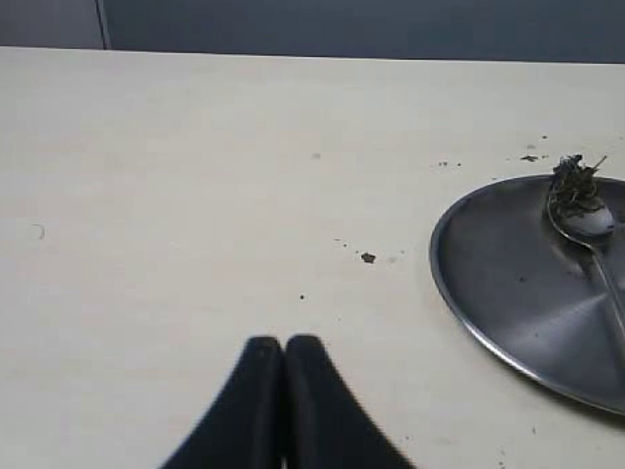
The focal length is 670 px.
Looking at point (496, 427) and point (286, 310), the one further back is point (286, 310).
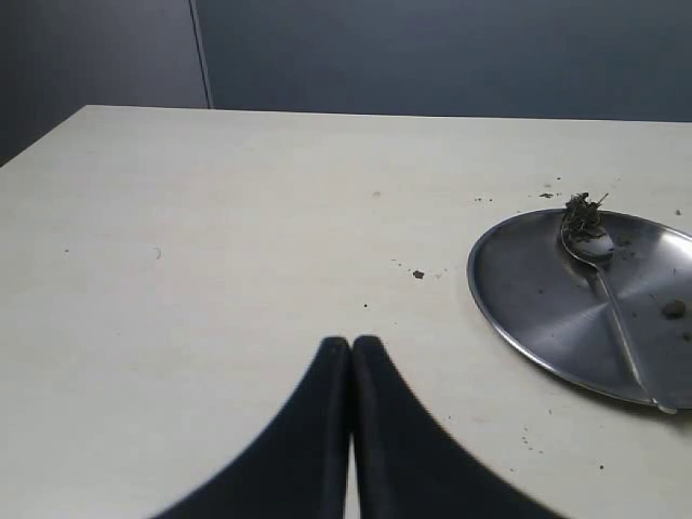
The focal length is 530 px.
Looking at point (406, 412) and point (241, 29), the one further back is point (241, 29).
